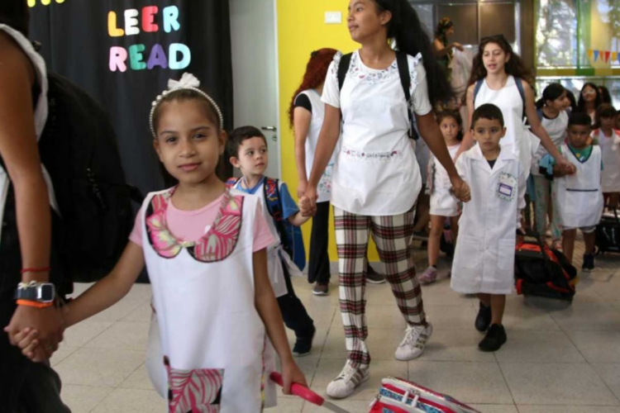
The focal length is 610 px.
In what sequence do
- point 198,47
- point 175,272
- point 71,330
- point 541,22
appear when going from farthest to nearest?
1. point 541,22
2. point 198,47
3. point 71,330
4. point 175,272

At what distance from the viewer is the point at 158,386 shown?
4.81 feet

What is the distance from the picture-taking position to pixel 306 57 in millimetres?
4574

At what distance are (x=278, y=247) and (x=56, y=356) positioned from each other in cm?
130

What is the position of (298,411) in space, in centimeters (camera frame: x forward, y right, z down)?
(234, -5, 79)

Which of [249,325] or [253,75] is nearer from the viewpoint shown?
[249,325]

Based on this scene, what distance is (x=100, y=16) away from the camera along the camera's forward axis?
180 inches

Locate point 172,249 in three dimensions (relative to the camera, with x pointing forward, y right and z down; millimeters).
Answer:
(1332, -301, 95)

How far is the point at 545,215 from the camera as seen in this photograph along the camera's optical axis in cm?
462

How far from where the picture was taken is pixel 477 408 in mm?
2336

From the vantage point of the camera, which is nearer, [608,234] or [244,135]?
[244,135]

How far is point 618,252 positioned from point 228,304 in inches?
179

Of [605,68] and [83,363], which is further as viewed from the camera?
[605,68]

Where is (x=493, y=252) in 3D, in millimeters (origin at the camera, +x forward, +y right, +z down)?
(2971, 893, 224)

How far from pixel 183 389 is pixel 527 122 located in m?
3.43

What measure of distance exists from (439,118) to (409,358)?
230 centimetres

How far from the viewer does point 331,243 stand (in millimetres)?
4691

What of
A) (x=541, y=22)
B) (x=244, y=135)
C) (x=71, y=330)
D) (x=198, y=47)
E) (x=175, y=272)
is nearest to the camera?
(x=175, y=272)

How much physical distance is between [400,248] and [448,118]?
2.24 meters

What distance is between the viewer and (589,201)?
4.22 metres

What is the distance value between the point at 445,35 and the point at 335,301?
3387mm

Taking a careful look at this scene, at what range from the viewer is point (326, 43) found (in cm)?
455

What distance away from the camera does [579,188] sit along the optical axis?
4234 millimetres
